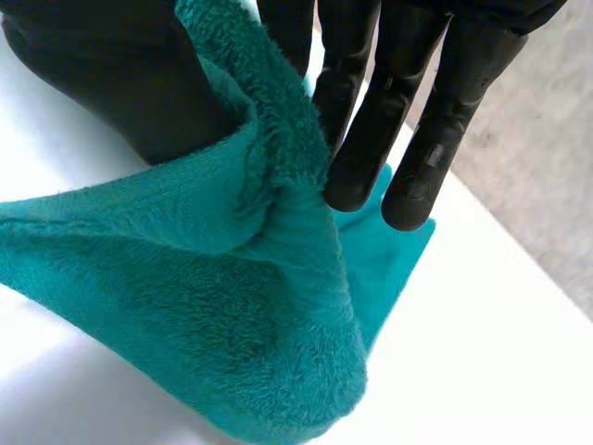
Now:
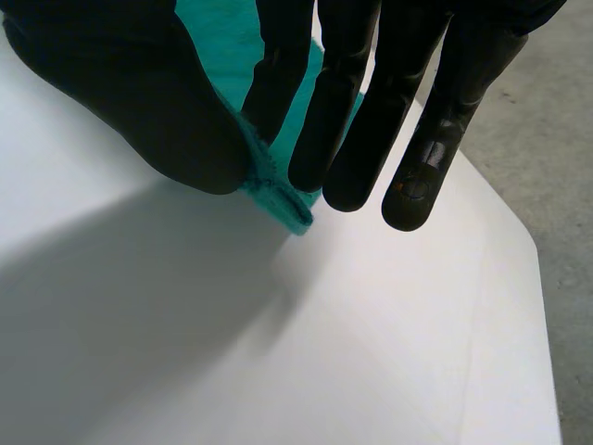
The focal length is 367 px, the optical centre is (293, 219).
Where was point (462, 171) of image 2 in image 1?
[561, 320]
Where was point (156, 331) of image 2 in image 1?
out of view
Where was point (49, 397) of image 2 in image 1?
out of view
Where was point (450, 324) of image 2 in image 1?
out of view
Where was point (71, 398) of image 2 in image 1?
out of view
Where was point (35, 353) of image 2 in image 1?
out of view
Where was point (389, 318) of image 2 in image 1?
out of view
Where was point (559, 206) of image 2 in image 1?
out of view
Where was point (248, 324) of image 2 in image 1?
out of view
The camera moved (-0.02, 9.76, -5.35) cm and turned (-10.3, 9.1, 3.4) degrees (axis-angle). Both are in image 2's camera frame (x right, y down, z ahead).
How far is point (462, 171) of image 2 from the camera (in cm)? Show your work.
Match in image 1: (561, 320)
Lens distortion: small
Without the rotation = (561, 320) rotated by (10.3, -9.1, -3.4) degrees = (478, 233)
Parallax in y = 233 − 171 = 62 px
Pixels from centre = 233 − 219 = 14 px
Depth = (focal length × move down − pixels from centre × move ahead) / parallax = (367 × 9.76 − 14 × (-5.35)) / 62 = (3581.92 − (-74.9)) / 62 = 3656.82 / 62 = 59.0 cm
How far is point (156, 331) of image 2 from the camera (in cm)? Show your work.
Match in image 1: out of view, so can't triangulate
Depth by eye ≈ 15.3 cm
